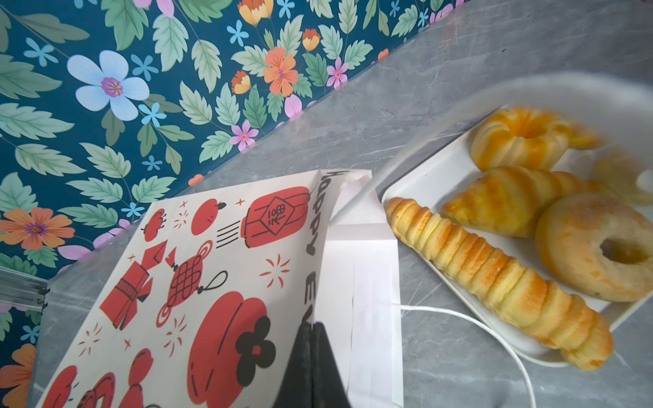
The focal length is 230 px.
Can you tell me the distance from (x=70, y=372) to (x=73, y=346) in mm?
29

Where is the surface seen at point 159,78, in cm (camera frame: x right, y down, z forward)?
(-24.0, -18.9, 35.5)

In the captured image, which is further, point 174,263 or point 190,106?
point 190,106

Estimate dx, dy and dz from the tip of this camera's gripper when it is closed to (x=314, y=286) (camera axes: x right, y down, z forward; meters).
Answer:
(0.001, -0.017, 0.010)

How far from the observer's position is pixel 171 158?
0.430 meters

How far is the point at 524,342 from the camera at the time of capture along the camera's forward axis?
0.668 feet

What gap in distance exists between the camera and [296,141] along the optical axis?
43.4 centimetres

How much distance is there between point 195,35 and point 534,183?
1.556 ft

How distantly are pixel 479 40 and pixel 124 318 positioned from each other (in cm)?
68.6

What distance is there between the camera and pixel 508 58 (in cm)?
40.3

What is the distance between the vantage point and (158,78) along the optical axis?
355mm

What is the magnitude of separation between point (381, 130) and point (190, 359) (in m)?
0.381

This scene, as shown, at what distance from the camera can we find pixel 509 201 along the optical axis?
0.226 meters

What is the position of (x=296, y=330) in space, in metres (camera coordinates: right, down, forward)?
(-0.008, 0.051, 0.101)

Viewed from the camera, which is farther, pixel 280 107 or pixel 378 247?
pixel 280 107

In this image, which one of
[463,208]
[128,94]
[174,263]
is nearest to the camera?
[174,263]

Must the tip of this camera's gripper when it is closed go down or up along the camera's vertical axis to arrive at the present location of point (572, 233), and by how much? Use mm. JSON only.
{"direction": "up", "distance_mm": 31}

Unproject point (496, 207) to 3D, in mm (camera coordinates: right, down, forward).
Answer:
(187, 0, 232)

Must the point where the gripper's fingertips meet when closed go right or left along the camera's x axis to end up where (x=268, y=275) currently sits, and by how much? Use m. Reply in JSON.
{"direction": "left", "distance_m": 0.025}

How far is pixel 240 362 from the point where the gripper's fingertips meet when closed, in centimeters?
4.4

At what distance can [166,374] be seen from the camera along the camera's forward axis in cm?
13.8

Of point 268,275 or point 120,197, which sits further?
point 120,197

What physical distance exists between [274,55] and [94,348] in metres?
0.457

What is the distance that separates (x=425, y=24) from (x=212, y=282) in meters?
0.702

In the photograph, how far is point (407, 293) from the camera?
251 mm

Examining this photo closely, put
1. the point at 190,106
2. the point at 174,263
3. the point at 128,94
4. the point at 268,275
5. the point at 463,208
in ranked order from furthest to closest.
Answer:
the point at 190,106 → the point at 128,94 → the point at 463,208 → the point at 174,263 → the point at 268,275

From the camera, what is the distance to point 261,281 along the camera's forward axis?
0.424 feet
